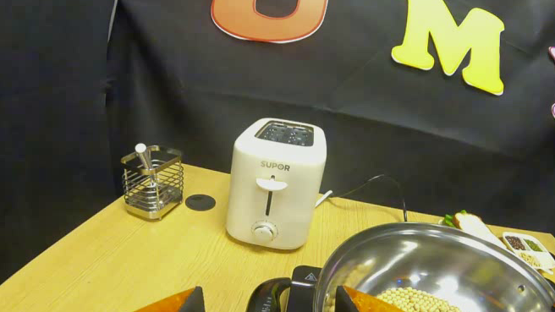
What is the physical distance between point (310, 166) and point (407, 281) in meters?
0.19

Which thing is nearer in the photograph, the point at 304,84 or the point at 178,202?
the point at 178,202

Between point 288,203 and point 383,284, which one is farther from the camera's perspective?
point 288,203

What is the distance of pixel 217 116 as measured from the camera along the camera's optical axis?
60.1cm

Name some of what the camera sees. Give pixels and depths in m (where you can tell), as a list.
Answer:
- wire utensil holder (153, 171)
- white toaster (276, 182): 0.307 m
- steel pot (469, 272): 0.226 m

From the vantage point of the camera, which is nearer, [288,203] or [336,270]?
[336,270]

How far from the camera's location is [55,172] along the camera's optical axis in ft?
1.49

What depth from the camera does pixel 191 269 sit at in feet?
0.91

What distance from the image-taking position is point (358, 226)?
0.45 m

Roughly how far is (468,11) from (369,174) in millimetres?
581

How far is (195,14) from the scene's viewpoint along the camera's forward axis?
20.79 inches

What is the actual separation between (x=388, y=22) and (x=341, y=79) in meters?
0.20

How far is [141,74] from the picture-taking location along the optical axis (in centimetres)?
56.5

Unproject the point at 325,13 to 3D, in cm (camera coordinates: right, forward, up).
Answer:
(10.7, 53.3, 37.2)

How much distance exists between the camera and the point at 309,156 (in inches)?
12.29

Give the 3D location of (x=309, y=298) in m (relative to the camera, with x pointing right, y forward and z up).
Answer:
(0.030, 0.219, -0.151)

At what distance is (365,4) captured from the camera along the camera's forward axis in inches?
20.23

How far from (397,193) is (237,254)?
0.46m
